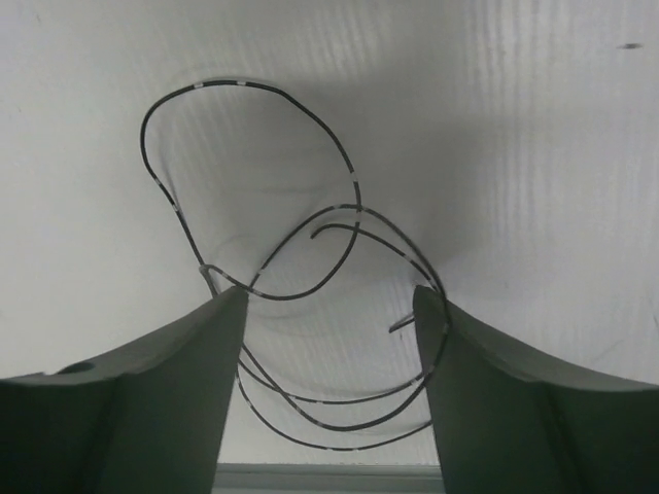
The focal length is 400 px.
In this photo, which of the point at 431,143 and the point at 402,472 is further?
the point at 402,472

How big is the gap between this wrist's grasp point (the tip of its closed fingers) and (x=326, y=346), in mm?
38

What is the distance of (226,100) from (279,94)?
0.019 m

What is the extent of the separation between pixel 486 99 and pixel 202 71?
0.298ft

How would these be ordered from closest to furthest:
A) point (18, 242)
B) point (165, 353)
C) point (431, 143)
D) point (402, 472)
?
point (165, 353)
point (431, 143)
point (18, 242)
point (402, 472)

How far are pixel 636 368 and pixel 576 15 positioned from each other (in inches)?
5.26

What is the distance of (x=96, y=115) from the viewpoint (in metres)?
0.145

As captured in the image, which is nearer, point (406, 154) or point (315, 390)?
point (406, 154)

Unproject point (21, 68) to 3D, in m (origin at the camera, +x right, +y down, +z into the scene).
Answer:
(-0.110, -0.065, 0.141)

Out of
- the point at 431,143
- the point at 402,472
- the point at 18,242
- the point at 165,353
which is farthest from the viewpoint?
the point at 402,472

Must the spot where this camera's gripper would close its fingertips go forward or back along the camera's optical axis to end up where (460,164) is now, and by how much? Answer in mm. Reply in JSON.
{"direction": "back", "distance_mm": 18}

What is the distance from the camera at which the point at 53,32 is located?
5.25 inches

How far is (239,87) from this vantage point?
0.132 meters

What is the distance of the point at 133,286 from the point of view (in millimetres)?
181

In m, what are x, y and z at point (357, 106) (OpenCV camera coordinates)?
(0.009, -0.047, 0.128)

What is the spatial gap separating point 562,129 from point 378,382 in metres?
0.126

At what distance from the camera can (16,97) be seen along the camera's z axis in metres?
0.147

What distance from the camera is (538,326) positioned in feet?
0.512

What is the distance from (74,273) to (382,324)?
0.467 feet

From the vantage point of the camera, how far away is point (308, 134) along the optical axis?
13.5cm

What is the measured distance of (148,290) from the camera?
181 mm

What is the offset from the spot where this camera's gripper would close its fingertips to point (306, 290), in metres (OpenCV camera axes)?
(-0.009, -0.002, 0.016)

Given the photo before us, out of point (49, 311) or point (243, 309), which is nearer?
point (243, 309)

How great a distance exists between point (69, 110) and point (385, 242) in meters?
0.125

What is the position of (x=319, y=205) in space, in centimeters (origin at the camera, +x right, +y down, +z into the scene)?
(-0.4, -1.7, 14.7)

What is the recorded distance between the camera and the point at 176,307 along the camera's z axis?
0.183 m

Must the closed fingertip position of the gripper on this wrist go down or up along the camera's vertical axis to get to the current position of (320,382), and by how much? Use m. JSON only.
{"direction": "down", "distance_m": 0.044}
